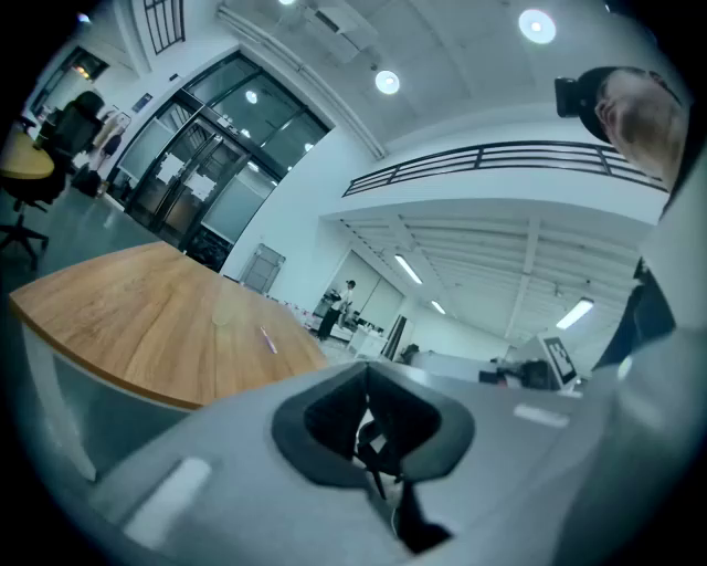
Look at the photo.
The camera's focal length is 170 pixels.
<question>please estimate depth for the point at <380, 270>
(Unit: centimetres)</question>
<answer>484.9</answer>
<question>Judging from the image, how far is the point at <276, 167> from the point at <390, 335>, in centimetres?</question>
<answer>602.3</answer>
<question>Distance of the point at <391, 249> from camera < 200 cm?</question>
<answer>no</answer>
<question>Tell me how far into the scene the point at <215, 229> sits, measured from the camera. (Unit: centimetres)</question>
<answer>257.4</answer>
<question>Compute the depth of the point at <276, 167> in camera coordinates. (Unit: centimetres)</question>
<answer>287.9</answer>
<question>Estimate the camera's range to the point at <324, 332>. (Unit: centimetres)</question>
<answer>390.9</answer>
